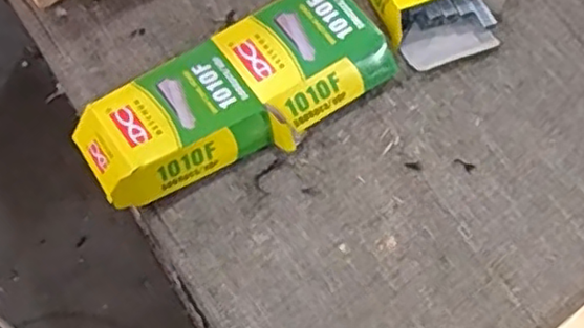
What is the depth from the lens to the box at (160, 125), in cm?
51.6
